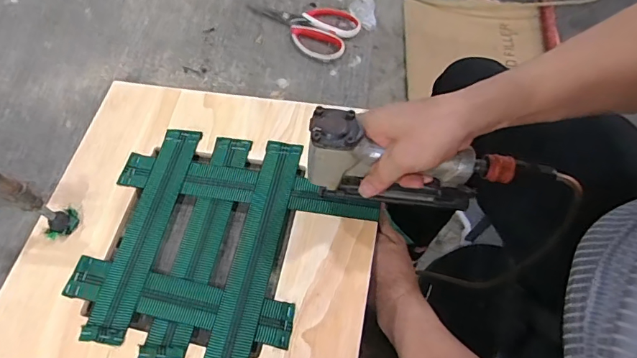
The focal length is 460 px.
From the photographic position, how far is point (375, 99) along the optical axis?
129.3 centimetres

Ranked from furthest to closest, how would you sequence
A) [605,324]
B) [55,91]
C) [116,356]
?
1. [55,91]
2. [116,356]
3. [605,324]

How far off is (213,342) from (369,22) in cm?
52.0

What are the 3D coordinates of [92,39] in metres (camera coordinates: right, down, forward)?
(-0.357, -0.221, 0.720)

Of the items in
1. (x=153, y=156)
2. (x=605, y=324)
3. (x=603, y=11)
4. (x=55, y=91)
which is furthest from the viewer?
(x=603, y=11)

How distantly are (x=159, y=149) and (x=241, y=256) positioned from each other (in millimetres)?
186

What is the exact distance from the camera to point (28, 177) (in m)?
0.597

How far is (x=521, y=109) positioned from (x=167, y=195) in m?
0.413

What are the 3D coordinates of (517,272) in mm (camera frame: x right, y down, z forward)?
(264, 125, 606)

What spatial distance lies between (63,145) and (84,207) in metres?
0.119

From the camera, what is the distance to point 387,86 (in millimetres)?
1303

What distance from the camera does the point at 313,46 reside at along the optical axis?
69.2 centimetres

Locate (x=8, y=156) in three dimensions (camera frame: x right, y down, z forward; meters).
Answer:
(-0.414, -0.030, 0.611)

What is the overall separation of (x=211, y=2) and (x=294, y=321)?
540 millimetres

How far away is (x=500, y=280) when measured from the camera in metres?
0.634

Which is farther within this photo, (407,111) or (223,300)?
(223,300)

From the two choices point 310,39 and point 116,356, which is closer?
point 116,356

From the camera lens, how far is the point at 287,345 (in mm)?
472

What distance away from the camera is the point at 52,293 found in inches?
19.96

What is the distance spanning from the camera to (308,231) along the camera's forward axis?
54.1 cm

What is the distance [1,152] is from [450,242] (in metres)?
0.901

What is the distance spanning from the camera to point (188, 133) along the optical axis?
1.995ft

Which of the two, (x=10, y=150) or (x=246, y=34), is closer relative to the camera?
(x=10, y=150)
